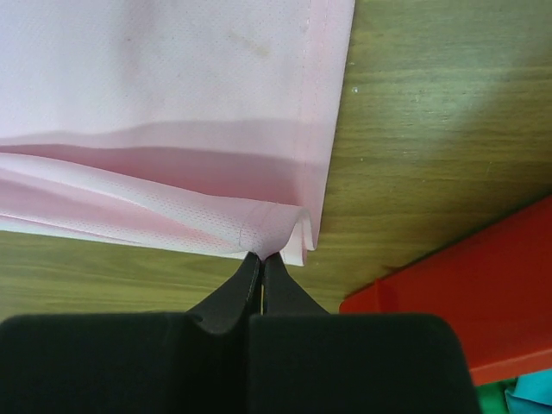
Question: The point at column 270, row 278 — depth?
Answer: I'd estimate 0.10 metres.

Question: The point at column 378, row 85 nearer to the lens than the point at column 111, row 187? Reply YES or NO.
Answer: YES

Question: Does the point at column 335, row 299 fall at a range of less than 0.5 metres from the camera? Reply YES or NO.
Answer: YES

Question: Can you measure the point at column 378, row 85 to the point at column 270, row 278?
Answer: roughly 0.09 metres

Question: Is the point at column 377, row 108 nearer to the point the photo was taken from than the point at column 7, row 206? Reply YES or NO.
Answer: YES

Question: Depth to the point at column 263, row 233, please.
Answer: I'd estimate 0.15 metres.

